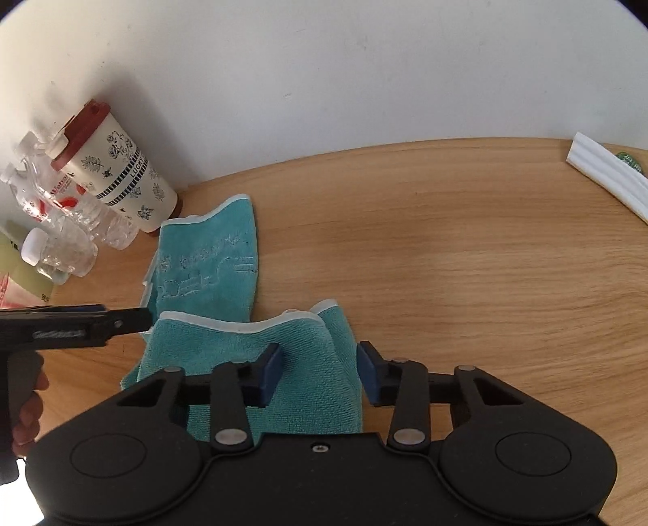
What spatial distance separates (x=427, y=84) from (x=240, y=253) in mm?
231

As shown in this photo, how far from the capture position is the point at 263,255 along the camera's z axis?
0.895 ft

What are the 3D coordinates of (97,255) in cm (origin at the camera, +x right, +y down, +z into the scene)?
(-35.6, -3.7, 38.5)

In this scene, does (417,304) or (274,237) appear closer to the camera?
(417,304)

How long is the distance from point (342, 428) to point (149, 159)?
1.209ft

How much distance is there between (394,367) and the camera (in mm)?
96

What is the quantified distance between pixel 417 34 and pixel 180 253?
295 mm

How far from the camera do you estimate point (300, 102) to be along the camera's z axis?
0.249 meters

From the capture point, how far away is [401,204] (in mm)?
252

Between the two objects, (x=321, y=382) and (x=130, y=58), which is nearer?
(x=321, y=382)

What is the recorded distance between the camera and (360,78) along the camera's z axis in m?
0.220

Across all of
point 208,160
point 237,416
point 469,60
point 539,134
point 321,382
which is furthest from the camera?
point 208,160

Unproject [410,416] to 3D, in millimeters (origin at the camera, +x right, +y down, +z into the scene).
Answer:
(22, 33, 64)

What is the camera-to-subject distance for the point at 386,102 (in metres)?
0.241

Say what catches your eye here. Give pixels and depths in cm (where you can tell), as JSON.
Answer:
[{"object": "white ribbed strip", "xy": [608, 178]}, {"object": "towel", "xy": [211, 259], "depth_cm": 26.2}]

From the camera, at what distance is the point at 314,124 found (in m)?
0.274

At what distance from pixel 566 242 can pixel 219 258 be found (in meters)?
0.310

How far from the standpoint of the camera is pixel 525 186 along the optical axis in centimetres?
22.1
